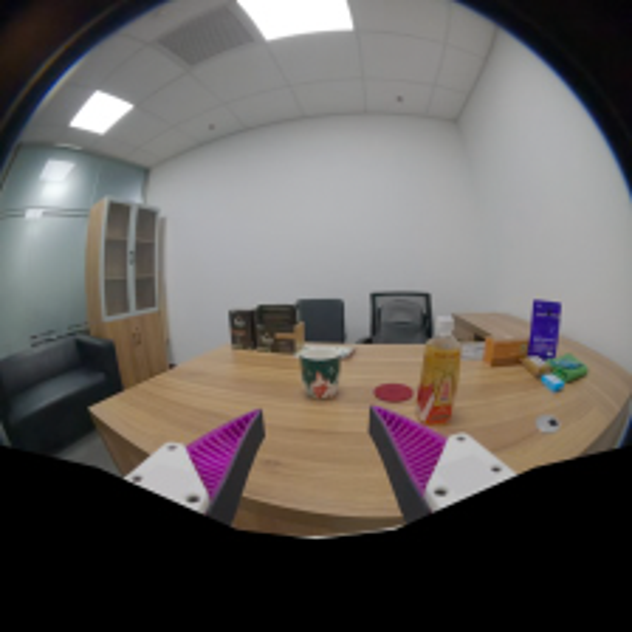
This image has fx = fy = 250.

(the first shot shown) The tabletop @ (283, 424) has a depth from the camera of 1.3 feet.
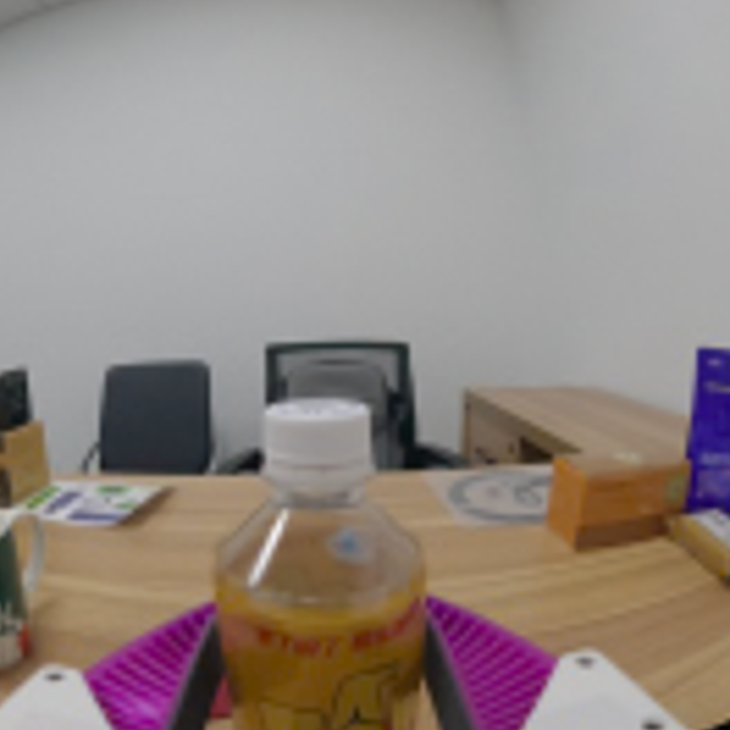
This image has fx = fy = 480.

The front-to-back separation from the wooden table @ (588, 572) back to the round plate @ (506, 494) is 0.7 feet.
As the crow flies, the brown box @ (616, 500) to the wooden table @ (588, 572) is 0.3 feet.
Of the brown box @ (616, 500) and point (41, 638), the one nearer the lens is point (41, 638).
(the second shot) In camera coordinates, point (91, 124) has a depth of 5.0 feet.
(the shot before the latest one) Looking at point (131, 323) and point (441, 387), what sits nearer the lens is point (441, 387).
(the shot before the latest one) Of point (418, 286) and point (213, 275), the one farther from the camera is point (213, 275).
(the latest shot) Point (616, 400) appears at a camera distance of 4.1 feet.
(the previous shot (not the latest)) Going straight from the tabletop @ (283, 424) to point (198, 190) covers 8.3 feet.
